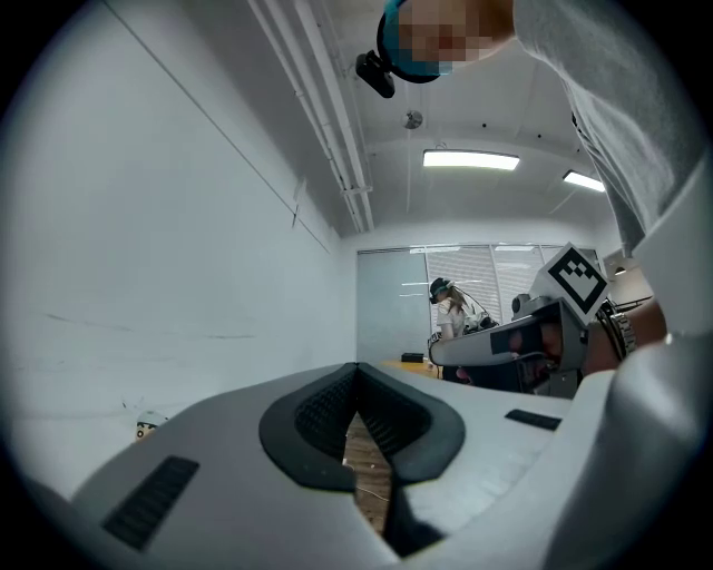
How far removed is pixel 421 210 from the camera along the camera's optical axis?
246.6 cm

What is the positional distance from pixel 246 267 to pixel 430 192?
2886mm

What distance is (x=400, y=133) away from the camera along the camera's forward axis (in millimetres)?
1767

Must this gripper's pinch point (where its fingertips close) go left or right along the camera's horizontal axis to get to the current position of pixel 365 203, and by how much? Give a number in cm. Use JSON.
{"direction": "right", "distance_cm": 12.9}

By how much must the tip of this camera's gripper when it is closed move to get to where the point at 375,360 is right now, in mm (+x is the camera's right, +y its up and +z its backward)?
(268, -971, -1974)

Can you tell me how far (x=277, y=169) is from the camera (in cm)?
112.7

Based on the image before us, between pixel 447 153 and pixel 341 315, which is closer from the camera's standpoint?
pixel 447 153

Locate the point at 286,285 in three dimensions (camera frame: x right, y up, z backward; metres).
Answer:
(-0.530, -0.025, -1.258)

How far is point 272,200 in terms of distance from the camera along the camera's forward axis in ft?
3.55

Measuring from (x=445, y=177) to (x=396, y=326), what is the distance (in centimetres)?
253.2

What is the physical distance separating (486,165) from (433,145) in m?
0.86

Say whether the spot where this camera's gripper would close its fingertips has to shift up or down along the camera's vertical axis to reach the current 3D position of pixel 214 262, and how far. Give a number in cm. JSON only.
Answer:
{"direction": "up", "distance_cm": 15.1}

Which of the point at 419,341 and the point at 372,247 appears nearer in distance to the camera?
the point at 419,341

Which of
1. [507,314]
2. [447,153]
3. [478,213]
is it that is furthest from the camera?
[478,213]

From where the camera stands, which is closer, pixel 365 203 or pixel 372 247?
pixel 365 203

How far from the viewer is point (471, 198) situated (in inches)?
91.91

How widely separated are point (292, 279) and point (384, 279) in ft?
4.50

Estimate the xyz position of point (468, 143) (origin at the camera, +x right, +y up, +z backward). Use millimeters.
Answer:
(1526, 1879, -1614)

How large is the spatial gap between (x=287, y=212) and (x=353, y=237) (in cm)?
141.5

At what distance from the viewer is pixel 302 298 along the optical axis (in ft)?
4.84

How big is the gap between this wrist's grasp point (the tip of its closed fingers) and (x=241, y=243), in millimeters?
1013

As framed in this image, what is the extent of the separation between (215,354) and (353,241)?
2.27 metres

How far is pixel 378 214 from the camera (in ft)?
8.55

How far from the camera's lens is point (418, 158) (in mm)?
2023

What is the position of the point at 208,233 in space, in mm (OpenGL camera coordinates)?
(-687, 232, -630)

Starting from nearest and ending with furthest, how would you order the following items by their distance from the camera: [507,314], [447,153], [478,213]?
[447,153] → [507,314] → [478,213]

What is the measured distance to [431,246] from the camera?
2291 mm
